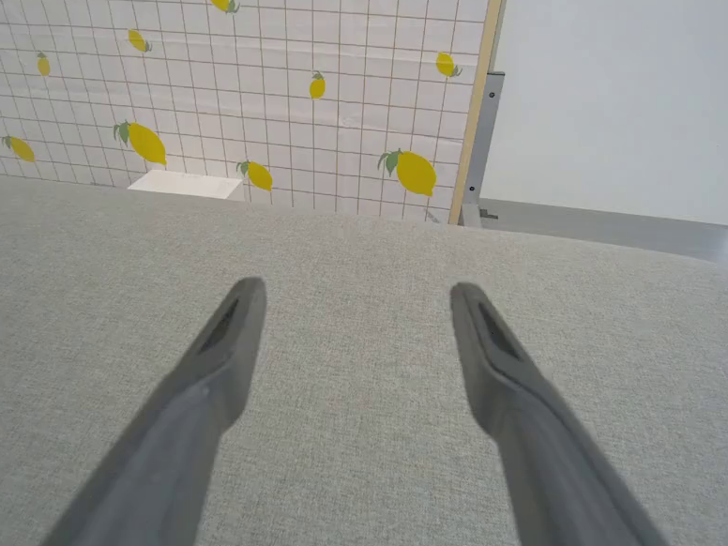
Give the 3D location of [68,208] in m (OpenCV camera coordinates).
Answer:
(-0.283, -0.062, 0.425)

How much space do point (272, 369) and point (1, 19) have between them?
1.044 metres

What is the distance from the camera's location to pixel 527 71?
3.095 ft

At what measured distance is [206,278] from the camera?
34.4cm

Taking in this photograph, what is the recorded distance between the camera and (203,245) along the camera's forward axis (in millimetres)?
382

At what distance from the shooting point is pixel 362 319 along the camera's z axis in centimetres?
32.0

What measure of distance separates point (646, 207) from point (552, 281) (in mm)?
872

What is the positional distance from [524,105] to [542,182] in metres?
0.188

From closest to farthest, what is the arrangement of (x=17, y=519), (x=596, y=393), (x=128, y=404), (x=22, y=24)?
(x=17, y=519) → (x=128, y=404) → (x=596, y=393) → (x=22, y=24)

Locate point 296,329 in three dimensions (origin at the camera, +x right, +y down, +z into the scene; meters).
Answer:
(-0.044, 0.037, 0.306)

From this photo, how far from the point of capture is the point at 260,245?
38.8 cm

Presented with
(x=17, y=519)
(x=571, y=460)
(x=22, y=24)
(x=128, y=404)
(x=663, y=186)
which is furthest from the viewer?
(x=663, y=186)

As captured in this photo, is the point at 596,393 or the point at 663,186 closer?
the point at 596,393

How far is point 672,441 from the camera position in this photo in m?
0.264

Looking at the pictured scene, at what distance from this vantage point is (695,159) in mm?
998

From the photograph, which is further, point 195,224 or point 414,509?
point 195,224

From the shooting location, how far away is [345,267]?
36.9 centimetres

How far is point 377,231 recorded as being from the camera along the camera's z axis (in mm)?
422

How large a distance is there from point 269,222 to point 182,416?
1.189 ft

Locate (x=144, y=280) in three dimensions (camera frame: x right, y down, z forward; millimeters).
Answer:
(-164, 6, 337)

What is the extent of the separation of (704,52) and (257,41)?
33.44 inches

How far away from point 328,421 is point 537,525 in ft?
0.642

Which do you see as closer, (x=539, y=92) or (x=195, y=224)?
(x=195, y=224)
